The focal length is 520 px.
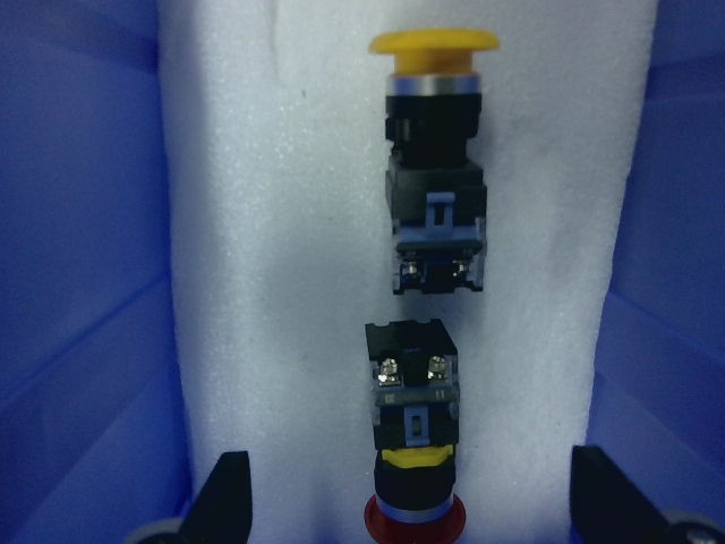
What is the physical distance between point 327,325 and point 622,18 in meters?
0.154

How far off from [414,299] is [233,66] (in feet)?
0.352

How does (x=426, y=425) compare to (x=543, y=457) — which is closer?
(x=426, y=425)

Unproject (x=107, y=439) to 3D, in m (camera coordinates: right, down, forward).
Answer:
(-0.080, 0.051, 0.160)

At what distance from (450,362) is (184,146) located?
12.2 cm

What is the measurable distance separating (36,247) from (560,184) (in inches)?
6.71

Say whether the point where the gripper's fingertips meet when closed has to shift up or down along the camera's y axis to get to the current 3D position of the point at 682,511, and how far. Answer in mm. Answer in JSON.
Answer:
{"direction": "down", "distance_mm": 19}

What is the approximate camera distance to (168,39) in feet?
0.595

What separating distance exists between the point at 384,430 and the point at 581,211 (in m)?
0.111

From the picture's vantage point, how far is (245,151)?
0.190 meters

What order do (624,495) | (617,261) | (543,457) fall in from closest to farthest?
1. (624,495)
2. (617,261)
3. (543,457)

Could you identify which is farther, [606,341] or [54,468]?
[606,341]

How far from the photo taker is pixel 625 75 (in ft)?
0.614

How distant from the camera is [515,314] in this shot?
21.0cm

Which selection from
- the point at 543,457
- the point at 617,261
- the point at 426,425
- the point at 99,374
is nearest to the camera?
the point at 99,374

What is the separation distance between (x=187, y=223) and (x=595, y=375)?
0.570 feet

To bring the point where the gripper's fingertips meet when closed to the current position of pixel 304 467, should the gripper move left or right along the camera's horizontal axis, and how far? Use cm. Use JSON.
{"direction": "left", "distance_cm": 3.9}

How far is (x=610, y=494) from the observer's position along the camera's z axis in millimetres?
120

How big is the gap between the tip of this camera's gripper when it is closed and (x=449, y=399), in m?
0.029

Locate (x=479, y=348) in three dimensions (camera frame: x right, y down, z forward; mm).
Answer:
(46, 31, 213)

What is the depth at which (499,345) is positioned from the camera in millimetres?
213

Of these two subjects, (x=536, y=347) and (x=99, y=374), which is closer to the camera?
(x=99, y=374)

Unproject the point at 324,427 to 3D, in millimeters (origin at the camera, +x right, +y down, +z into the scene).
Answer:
(-18, 65, 219)

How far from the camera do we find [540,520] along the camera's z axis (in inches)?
9.31

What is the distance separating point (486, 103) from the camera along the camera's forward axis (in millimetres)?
187

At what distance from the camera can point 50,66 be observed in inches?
5.07

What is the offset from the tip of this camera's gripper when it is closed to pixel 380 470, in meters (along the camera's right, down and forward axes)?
(-0.007, 0.015, 0.032)
